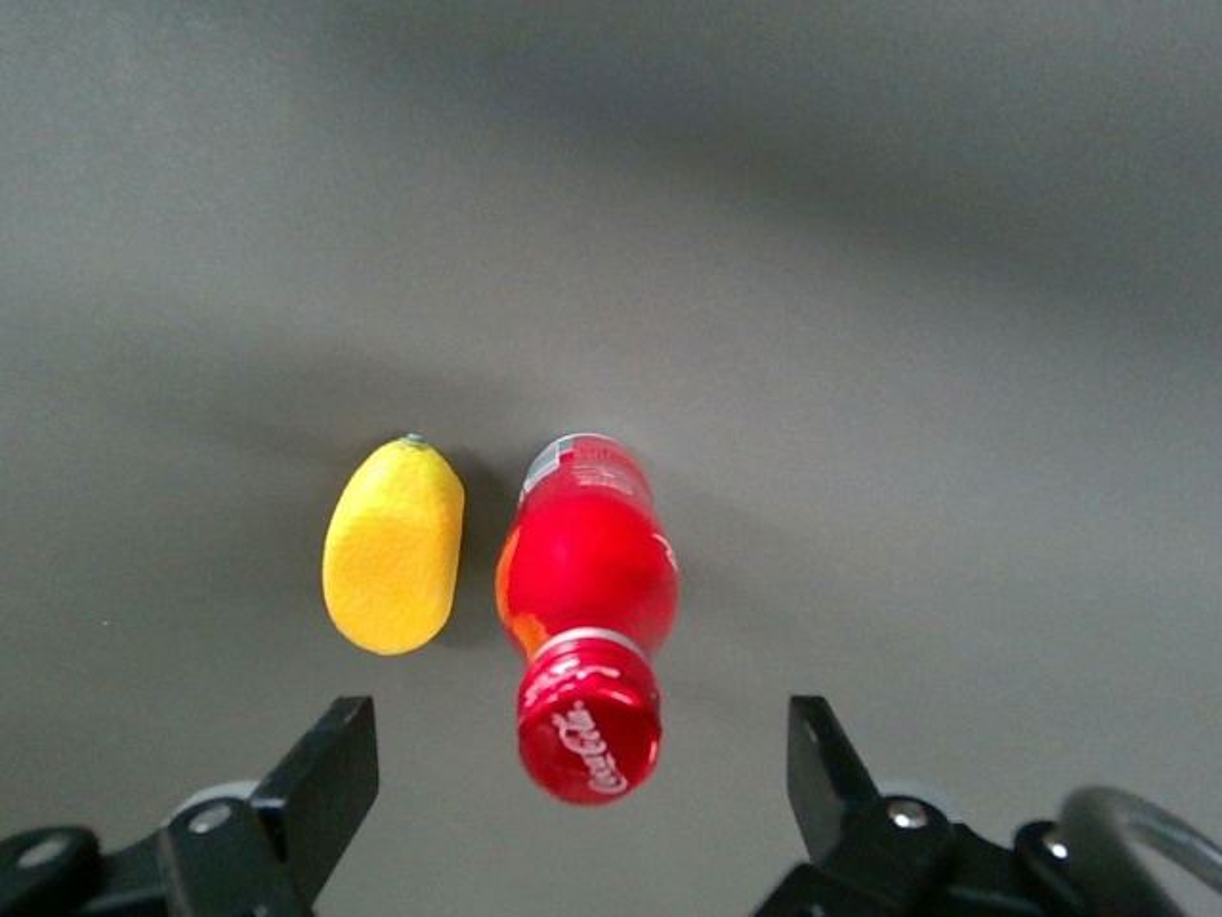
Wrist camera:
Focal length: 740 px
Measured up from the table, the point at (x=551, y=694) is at 6 inches.
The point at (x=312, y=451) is 0 inches above the table.
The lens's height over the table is 11 inches.
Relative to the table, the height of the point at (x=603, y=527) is 4 inches.
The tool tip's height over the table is 6 inches.
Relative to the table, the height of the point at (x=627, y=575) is 5 inches.
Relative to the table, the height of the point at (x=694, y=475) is 0 inches.
